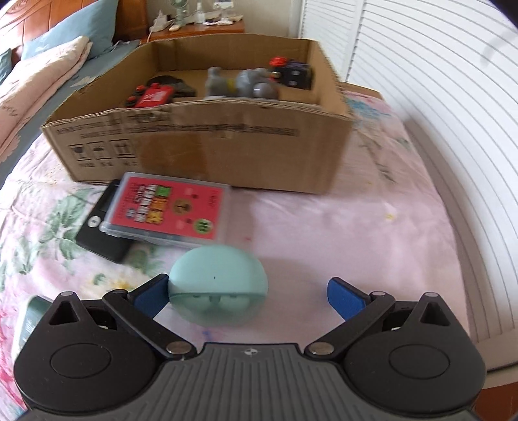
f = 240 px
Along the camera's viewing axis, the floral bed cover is 17.3 cm out.
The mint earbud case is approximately 5.4 cm in width.
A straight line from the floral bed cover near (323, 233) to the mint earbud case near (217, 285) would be 9.2 cm long.
